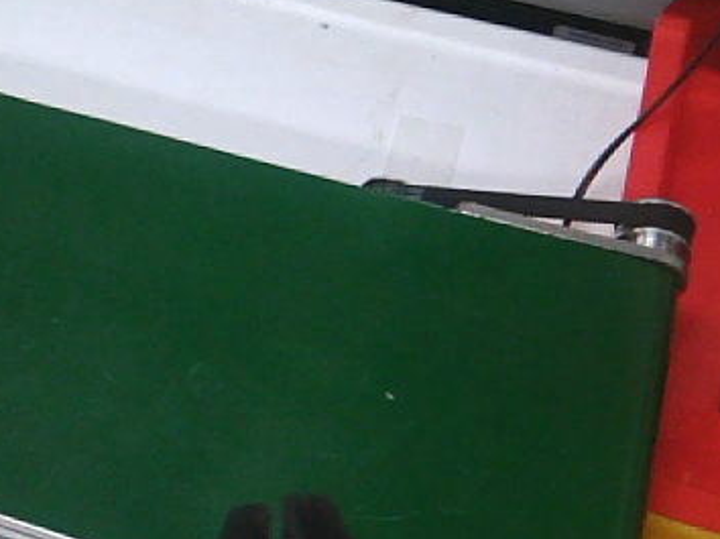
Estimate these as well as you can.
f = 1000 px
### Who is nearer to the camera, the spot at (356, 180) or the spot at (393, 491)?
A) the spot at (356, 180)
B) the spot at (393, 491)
B)

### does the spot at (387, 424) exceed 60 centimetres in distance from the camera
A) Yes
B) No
B)

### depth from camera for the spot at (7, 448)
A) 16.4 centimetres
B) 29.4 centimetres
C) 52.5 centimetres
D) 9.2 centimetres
B)

